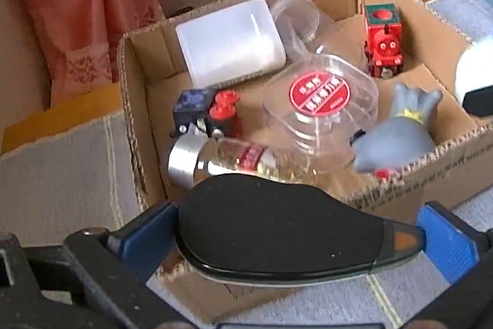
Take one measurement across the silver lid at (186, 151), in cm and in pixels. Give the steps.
Real span ≈ 3.9 cm
Opposite edges: (175, 184), (195, 130)
Span in the image = √((195 - 175)² + (184 - 130)²) = 58 px
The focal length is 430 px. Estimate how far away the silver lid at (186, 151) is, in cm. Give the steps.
Depth = focal length · real span / span in the image = 430 · 3.9 / 58 = 28.9 cm
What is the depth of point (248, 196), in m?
0.145
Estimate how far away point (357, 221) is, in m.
0.138
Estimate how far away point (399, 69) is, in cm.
36.9
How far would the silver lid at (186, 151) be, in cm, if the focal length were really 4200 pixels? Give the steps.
Depth = focal length · real span / span in the image = 4200 · 3.9 / 58 = 282.4 cm
